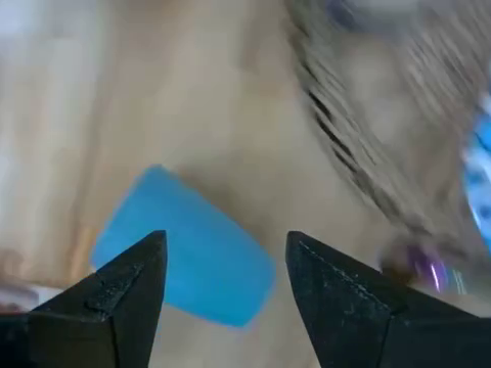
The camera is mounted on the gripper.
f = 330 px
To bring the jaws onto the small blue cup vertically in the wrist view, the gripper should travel 5 centimetres down.
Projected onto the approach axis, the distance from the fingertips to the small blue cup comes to 7 centimetres.
